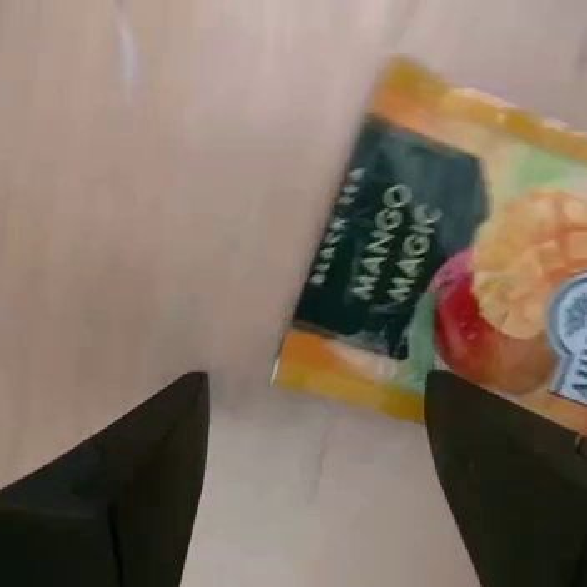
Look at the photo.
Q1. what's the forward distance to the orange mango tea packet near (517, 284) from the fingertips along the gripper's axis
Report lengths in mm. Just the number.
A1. 8

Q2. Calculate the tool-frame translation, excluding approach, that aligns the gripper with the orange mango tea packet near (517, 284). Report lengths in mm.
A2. 40 to the right, then 22 up

